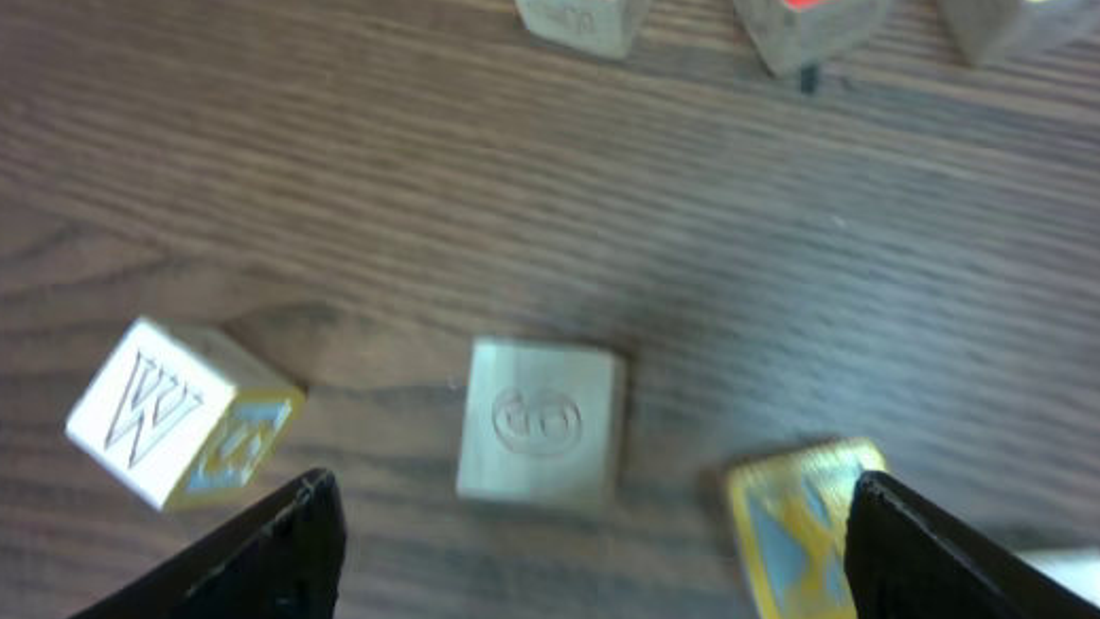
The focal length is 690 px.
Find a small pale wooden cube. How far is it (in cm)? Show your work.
Location: (185, 410)
Edges: (107, 362), (255, 468)
Span in pixels = √((255 - 107)² + (468 - 362)²) = 182 px
Actual span ≈ 4.0 cm
Distance = focal length · actual span / span in pixels = 690 · 4.0 / 182 = 15.2 cm
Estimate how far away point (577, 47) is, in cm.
18.6
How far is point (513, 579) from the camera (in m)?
0.158
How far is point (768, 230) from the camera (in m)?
0.169
